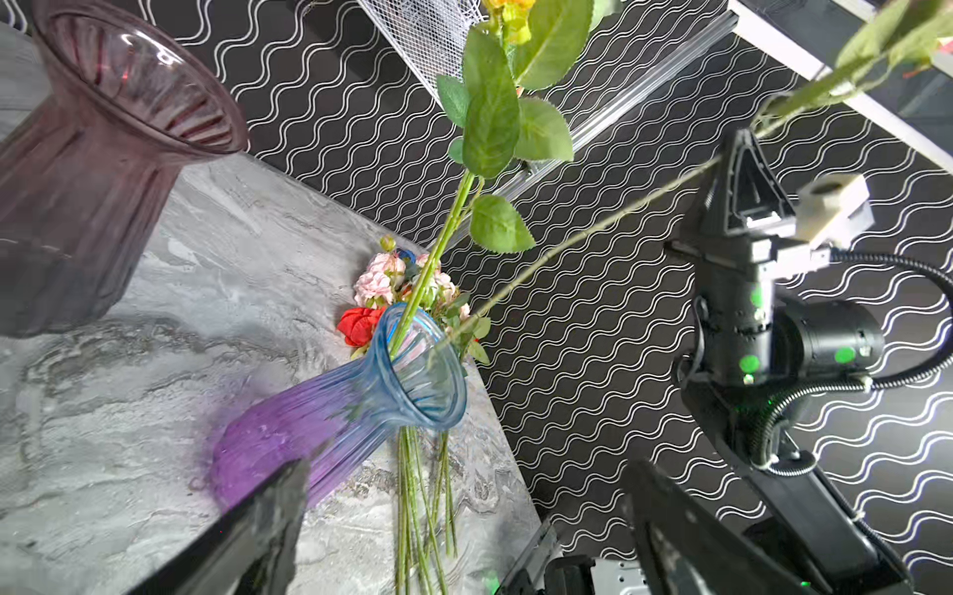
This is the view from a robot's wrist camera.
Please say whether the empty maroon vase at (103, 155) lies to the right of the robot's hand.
no
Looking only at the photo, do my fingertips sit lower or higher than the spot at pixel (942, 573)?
higher
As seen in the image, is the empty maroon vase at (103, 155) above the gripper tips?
yes
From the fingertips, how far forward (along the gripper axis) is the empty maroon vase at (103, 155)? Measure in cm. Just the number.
13.8
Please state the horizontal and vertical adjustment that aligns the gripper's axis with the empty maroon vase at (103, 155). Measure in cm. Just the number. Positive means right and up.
(-21.0, 6.3)
